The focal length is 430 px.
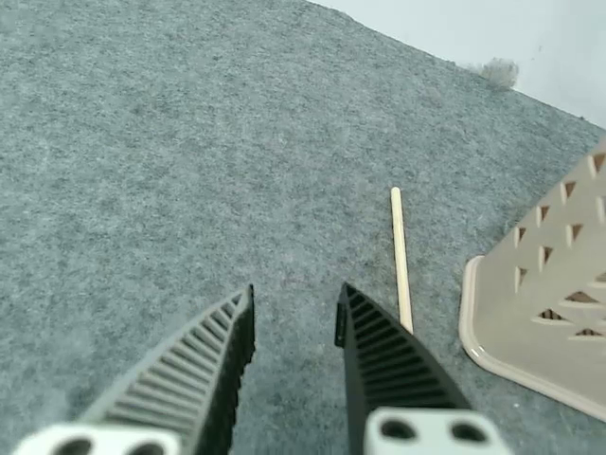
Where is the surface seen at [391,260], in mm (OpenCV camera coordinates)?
(51, 18, 244)

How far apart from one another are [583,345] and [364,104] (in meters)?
0.211

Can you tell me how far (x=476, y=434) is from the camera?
0.075 meters

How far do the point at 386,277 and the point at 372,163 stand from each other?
86 millimetres

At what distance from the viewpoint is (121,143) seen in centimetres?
24.8

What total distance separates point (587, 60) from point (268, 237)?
0.305 meters

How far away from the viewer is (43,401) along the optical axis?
0.167m

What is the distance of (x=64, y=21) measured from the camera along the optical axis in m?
0.299

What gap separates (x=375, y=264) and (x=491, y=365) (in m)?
0.076

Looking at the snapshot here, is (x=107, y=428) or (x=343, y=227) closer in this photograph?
(x=107, y=428)

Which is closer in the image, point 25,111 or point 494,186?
point 25,111

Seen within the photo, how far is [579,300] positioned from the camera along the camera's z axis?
0.172 m

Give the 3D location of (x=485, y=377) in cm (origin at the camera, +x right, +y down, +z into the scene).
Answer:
(9.2, 7.5, 21.5)

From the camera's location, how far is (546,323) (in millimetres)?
183

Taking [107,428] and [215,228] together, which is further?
[215,228]

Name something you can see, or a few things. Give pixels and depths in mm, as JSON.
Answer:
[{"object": "beige plastic basket", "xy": [544, 284], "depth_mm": 174}]

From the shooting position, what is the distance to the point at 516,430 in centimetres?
20.2

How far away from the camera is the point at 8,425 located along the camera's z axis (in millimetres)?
160
